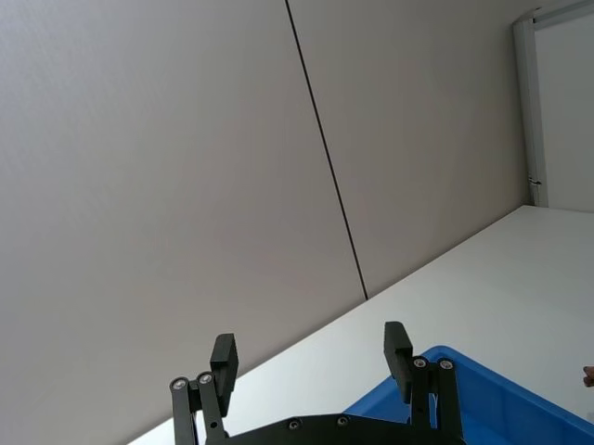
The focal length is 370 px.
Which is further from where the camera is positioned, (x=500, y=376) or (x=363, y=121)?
(x=363, y=121)

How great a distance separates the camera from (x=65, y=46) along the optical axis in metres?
0.373

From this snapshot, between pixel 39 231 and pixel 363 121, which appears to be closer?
pixel 39 231

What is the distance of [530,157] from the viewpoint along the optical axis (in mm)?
716

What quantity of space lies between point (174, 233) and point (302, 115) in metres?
0.234

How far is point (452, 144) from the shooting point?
650 millimetres

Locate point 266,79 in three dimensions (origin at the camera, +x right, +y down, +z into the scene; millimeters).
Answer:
(-42, -181, 480)

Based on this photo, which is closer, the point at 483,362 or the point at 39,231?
the point at 39,231

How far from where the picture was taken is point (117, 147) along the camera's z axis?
409mm

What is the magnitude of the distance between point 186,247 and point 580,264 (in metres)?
0.564

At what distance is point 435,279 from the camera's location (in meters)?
0.604

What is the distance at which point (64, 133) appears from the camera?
38.4cm

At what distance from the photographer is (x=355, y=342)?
0.513 m

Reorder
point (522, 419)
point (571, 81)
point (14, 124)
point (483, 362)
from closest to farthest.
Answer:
point (522, 419) → point (14, 124) → point (483, 362) → point (571, 81)

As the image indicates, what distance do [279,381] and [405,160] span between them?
0.392 meters

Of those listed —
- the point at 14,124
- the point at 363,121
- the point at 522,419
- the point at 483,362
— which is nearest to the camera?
the point at 522,419

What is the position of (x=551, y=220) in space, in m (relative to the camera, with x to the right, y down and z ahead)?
(0.474, 0.006, 0.678)

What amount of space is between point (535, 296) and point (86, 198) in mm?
583

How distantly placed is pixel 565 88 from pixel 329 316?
55.8 centimetres

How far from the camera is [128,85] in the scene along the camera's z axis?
405 millimetres

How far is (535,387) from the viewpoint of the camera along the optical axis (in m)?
0.371

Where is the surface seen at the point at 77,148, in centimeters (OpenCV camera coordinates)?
(-23.8, -7.4, 39.1)

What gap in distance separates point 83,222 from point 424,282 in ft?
1.652
